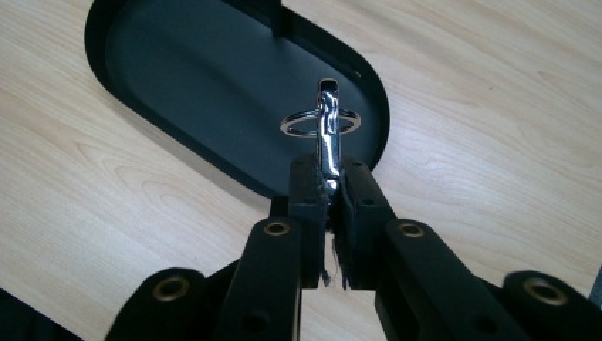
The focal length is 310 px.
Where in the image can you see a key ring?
[323,124]

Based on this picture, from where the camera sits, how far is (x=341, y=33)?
30.9 cm

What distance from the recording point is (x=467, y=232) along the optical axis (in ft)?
0.917

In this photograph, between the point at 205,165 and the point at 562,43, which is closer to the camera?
the point at 205,165

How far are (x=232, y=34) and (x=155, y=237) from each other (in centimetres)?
20.8

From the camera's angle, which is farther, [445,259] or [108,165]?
[108,165]

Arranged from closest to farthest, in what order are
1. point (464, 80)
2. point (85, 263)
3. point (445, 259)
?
point (445, 259), point (85, 263), point (464, 80)

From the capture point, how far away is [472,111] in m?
0.297

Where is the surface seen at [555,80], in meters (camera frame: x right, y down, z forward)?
(0.252, -0.089, 0.303)

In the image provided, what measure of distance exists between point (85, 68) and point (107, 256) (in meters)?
0.183

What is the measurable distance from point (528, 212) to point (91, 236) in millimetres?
401

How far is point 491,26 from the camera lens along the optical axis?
0.311 meters

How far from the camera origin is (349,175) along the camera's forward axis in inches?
3.61

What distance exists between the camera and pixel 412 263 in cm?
6.2

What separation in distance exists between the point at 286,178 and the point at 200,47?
0.512 ft

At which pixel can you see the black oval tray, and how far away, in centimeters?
(144,78), 29.8 centimeters

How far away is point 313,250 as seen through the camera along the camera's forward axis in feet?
0.260

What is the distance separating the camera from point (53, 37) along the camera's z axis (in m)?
0.307

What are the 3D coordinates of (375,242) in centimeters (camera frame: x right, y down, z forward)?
(1.9, 1.8, 7.9)
